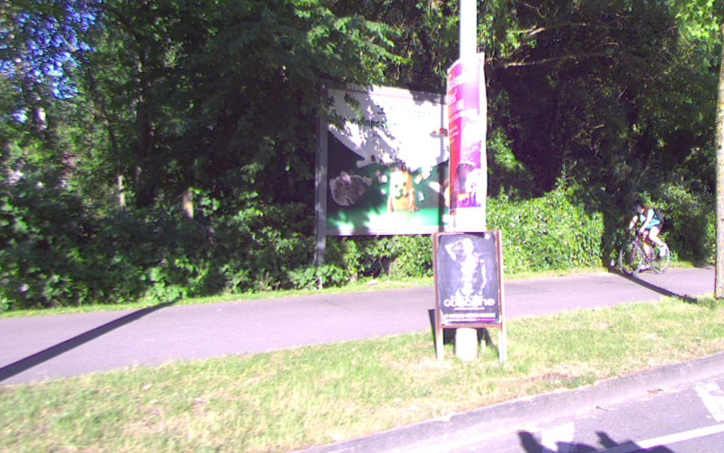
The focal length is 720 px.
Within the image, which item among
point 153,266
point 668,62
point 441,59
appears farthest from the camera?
point 668,62

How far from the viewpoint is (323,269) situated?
42.1ft

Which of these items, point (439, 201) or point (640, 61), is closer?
point (439, 201)

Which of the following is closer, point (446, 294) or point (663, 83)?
point (446, 294)

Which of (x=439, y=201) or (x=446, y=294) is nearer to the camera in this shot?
(x=446, y=294)

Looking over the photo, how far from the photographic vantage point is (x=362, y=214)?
1407cm

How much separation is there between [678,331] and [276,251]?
745 cm

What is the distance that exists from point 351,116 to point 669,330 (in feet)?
25.4

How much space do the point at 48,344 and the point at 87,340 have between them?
0.34 meters

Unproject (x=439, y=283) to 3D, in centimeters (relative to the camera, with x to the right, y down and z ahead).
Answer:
(75, 52, 684)

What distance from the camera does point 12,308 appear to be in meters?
10.6

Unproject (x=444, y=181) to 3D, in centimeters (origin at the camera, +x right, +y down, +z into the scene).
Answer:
(176, -91, 1508)

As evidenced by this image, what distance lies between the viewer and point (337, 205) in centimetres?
1375

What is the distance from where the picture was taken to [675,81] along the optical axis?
57.0 feet

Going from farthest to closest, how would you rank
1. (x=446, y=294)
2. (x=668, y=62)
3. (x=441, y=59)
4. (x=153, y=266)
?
1. (x=668, y=62)
2. (x=441, y=59)
3. (x=153, y=266)
4. (x=446, y=294)

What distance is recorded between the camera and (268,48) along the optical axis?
10.7 m

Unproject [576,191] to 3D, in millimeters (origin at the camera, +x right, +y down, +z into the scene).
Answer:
(4993, -789, 16198)

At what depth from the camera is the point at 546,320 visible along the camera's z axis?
8.80 m

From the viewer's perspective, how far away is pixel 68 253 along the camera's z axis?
11176mm

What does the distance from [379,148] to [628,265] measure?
6.34 m

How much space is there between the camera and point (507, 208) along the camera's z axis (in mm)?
16823

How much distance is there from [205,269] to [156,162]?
2.75 m

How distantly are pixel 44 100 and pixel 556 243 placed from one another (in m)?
13.3
